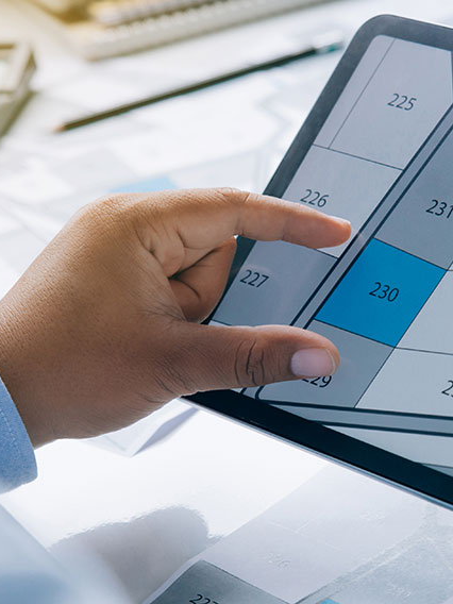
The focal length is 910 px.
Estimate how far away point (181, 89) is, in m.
0.982
